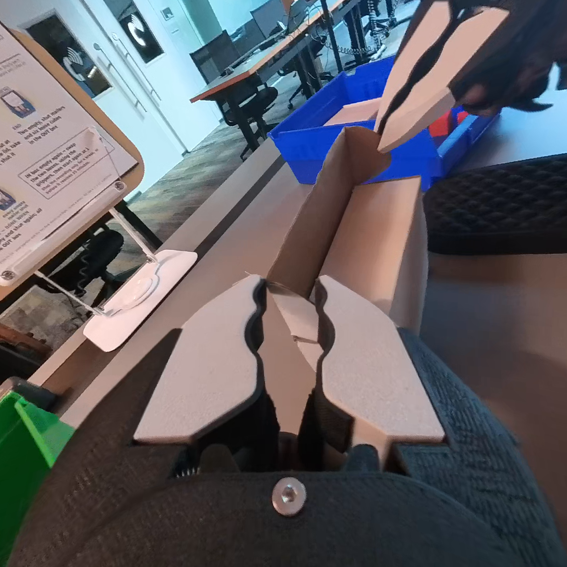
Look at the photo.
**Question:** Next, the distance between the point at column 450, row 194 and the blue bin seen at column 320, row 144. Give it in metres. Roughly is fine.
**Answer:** It comes to 0.20 metres.

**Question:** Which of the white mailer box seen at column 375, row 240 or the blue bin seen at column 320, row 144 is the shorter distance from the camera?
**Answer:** Looks like the white mailer box.

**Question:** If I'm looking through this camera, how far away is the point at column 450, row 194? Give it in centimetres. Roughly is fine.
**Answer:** Looks like 32 centimetres.

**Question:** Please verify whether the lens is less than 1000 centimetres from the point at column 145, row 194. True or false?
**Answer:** true

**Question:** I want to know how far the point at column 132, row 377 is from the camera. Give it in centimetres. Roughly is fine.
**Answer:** It's roughly 8 centimetres from the lens.

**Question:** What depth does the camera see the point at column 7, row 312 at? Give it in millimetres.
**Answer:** 3557 millimetres or so.

